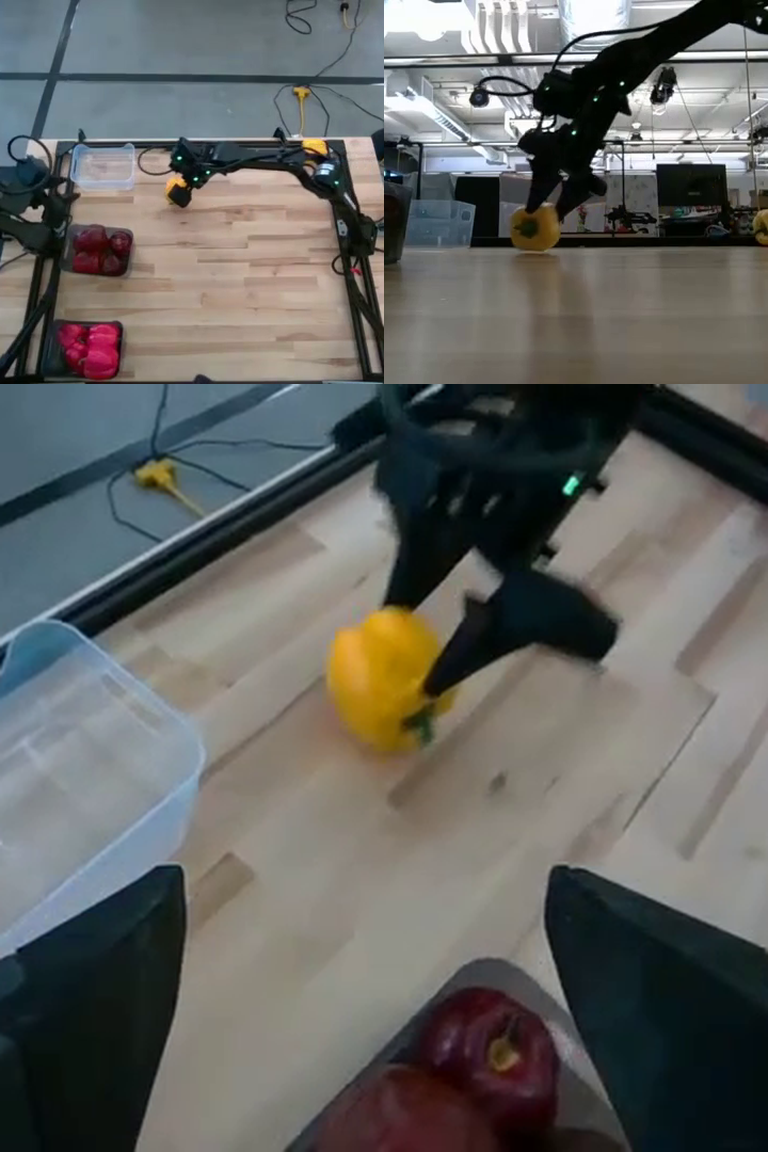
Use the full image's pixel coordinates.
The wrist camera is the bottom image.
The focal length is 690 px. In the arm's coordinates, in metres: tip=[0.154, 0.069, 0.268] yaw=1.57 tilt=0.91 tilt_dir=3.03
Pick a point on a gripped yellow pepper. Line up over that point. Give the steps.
Gripped yellow pepper: pixel (384, 681)
Going straight down, the gripper lands at: (249, 1105)
Gap right in the image ≈ 0.067 m
Gap up in the image ≈ 0.225 m
Image right, in the arm's axes = (cos(yaw), sin(yaw)) = (cos(1.57), sin(1.57)) = (0.001, 1.000)
Image up, in the arm's axes = (-sin(yaw), cos(yaw)) = (-1.000, 0.001)
Move = gap right × image right + gap up × image up = 0.067 × (0.001, 1.000) + 0.225 × (-1.000, 0.001) = (-0.225, 0.067) m
Target = tip + move = (0.154, 0.069) + (-0.225, 0.067) = (-0.071, 0.136) m
Distance to move = √((-0.225)² + 0.067²) = 0.235 m
Lined up already (within 0.02 m)? 0.235 ≥ 0.02, so no
